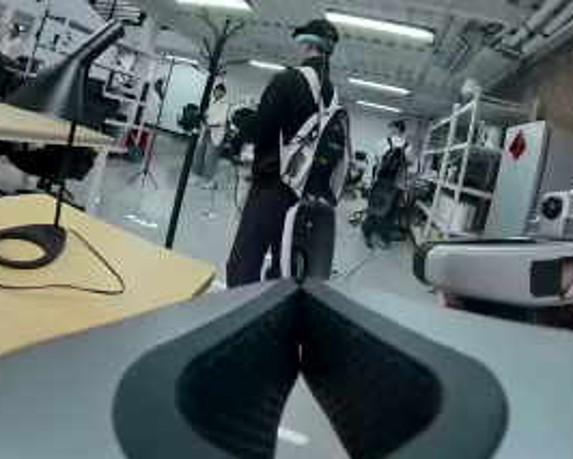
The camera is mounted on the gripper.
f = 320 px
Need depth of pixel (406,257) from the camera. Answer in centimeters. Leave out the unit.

413.8

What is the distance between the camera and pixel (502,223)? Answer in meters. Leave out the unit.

1.827

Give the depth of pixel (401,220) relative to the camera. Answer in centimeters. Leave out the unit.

516.2

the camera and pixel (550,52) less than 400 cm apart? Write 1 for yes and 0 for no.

1

